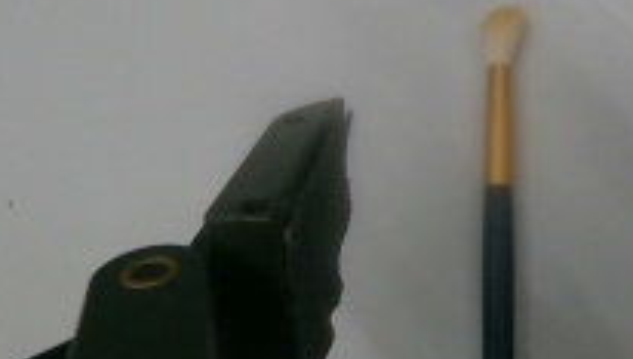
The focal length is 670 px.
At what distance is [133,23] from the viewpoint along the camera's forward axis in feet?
0.689

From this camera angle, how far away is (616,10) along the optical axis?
183mm

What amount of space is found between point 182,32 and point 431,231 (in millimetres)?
96

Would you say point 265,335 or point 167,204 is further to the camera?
point 167,204

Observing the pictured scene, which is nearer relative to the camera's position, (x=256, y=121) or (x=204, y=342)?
(x=204, y=342)

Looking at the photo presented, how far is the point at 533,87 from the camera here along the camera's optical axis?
7.06 inches

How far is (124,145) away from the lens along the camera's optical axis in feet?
0.643

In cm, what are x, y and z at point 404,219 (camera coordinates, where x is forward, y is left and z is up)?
(17.4, -2.3, -1.0)

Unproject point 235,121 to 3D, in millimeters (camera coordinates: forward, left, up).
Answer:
(193, 22, 17)

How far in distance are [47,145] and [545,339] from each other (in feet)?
0.470

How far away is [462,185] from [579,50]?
0.054 m

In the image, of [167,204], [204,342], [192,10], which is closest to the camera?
[204,342]

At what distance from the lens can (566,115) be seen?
17.5 cm

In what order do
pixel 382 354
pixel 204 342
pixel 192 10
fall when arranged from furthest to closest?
pixel 192 10 > pixel 382 354 > pixel 204 342

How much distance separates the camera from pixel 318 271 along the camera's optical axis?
83 millimetres

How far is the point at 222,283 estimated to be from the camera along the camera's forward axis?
3.01 inches

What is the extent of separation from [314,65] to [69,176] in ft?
0.238

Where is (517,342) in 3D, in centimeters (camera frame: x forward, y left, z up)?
(15.8, -4.9, -3.9)

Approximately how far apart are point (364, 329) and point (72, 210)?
3.33 inches

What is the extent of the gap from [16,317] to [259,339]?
12.7 cm

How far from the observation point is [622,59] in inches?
6.97

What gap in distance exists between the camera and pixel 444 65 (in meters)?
0.187

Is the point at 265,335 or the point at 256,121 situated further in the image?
the point at 256,121
